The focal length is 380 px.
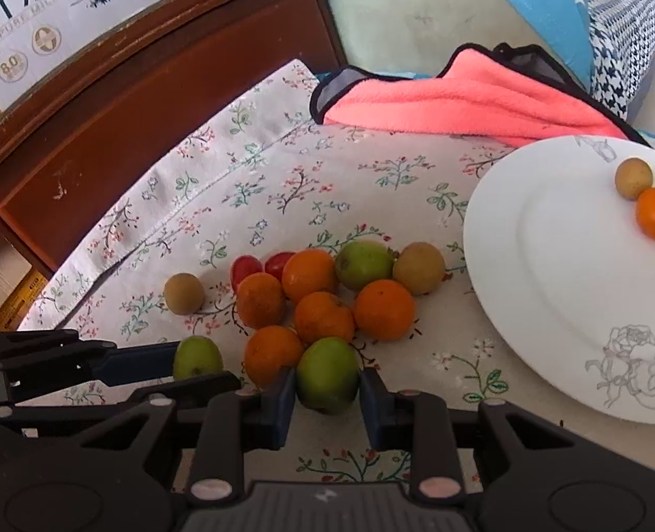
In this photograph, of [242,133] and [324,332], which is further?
[242,133]

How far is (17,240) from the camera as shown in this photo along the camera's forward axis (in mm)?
293

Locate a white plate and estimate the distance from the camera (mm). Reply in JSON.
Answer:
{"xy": [564, 299], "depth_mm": 171}

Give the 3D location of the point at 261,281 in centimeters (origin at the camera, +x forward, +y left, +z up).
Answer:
(21.1, 3.6, -0.8)

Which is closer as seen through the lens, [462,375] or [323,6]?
[462,375]

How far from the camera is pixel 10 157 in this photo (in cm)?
25.3

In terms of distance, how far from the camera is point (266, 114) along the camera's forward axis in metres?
0.386

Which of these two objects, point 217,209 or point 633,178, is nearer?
point 633,178

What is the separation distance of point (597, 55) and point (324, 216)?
13.28 inches

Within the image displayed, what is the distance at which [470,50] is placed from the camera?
0.286 metres

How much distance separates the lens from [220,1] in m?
0.315

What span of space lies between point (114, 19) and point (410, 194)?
343 mm

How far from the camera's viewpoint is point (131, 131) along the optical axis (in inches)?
13.01

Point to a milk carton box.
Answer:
[34, 2]

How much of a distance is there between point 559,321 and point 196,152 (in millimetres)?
341

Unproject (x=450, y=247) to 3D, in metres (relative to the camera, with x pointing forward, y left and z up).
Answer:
(0.220, -0.072, 0.012)

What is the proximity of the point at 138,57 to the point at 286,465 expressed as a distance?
1.185 feet

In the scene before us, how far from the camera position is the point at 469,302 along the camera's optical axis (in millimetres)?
192

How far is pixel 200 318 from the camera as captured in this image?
0.243m
